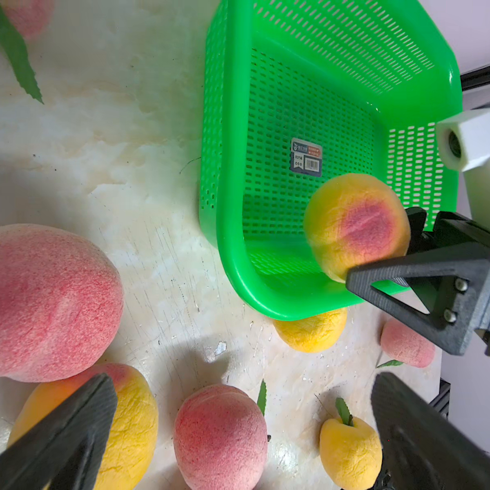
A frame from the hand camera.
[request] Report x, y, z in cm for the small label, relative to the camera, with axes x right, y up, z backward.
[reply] 7.6, 8.9, -30.9
